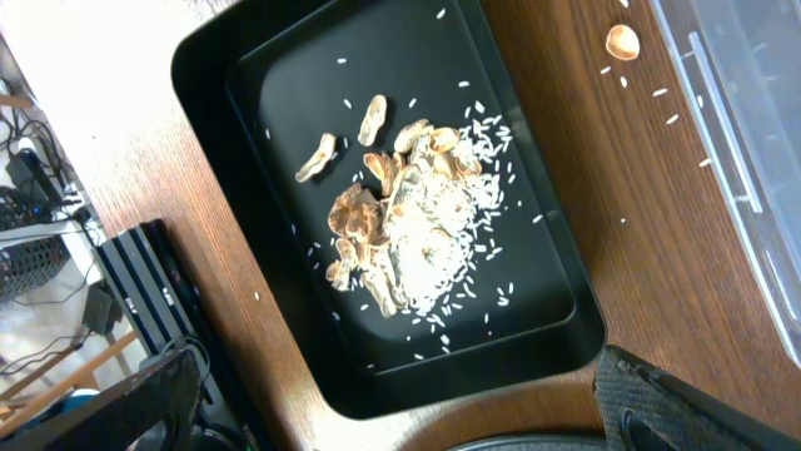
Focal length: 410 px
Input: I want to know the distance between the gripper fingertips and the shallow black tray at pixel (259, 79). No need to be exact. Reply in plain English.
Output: Straight-line range from the fingertips to the shallow black tray: 25 centimetres.
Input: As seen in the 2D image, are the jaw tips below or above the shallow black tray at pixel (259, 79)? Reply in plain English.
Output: The jaw tips appear below the shallow black tray at pixel (259, 79) in the 2D image.
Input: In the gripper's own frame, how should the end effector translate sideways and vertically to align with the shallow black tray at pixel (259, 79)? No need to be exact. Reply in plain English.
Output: To line the gripper up with the shallow black tray at pixel (259, 79) in its own frame, it should move 10 centimetres left and 4 centimetres up.
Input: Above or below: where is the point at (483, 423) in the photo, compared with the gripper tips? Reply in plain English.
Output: The point at (483, 423) appears below the gripper tips in the photo.
